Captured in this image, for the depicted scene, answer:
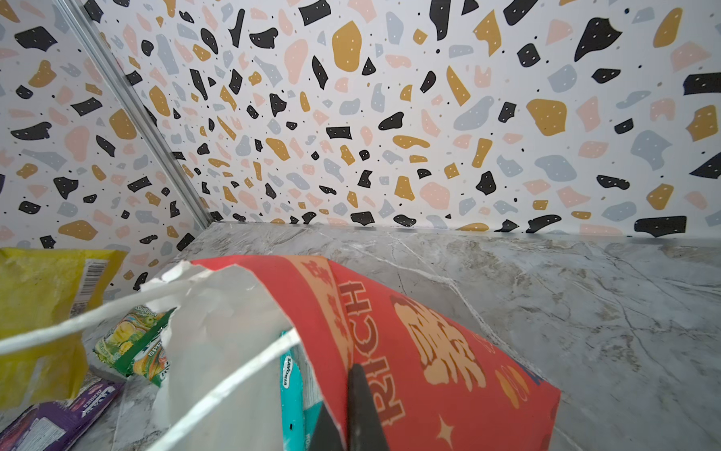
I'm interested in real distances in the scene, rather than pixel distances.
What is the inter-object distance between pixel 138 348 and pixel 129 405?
8.0 centimetres

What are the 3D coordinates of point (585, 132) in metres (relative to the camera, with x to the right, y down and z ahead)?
(0.325, -0.127, 0.408)

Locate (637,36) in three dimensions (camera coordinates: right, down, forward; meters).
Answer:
(0.328, -0.210, 0.337)

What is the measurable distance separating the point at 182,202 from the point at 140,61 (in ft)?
1.132

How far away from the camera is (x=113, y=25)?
55.1 cm

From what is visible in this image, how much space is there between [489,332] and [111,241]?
82.6 cm

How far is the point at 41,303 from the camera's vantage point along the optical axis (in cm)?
19.1

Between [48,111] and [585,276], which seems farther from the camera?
[48,111]

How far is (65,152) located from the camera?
0.551 metres

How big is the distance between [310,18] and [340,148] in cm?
20.9

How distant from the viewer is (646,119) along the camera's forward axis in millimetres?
378

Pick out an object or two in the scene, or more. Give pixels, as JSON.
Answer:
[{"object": "paper bag", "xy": [427, 340]}]

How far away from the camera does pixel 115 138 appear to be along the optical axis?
2.062 feet

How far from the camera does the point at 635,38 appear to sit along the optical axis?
0.339 metres

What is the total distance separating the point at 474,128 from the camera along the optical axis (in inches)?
17.90

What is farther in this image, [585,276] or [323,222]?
[323,222]

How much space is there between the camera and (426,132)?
0.483 meters

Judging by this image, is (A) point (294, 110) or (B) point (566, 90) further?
(A) point (294, 110)
